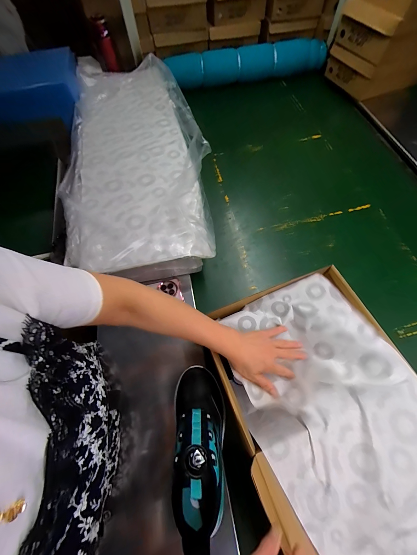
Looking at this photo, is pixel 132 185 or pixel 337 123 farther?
pixel 337 123

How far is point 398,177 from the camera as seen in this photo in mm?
809

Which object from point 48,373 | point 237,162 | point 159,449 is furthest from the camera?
point 237,162

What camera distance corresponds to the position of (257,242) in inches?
28.23

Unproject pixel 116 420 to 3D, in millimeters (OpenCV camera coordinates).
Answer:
(-159, 248, 419)

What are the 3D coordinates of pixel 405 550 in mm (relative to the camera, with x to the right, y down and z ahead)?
(265, 367, 325)

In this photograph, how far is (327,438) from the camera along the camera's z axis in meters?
0.387

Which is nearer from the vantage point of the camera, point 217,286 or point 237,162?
point 217,286

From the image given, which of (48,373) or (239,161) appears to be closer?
(48,373)

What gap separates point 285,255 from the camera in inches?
27.05

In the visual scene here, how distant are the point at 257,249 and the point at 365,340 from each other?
36.6cm

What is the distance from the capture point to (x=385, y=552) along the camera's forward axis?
0.326 metres

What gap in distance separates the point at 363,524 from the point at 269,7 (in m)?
1.721

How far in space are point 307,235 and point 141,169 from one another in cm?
51.9

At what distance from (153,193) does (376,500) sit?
0.739 metres

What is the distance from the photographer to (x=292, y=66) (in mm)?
1118

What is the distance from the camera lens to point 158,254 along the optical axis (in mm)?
548

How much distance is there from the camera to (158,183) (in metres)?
0.666

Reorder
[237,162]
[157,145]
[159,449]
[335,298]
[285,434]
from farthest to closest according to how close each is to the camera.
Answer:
1. [237,162]
2. [157,145]
3. [159,449]
4. [335,298]
5. [285,434]

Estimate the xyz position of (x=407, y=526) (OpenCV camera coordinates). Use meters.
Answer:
(0.272, 0.341, 0.331)

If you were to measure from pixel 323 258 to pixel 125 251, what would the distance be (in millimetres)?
527

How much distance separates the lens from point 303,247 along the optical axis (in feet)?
2.298

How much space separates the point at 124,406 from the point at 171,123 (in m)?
0.850
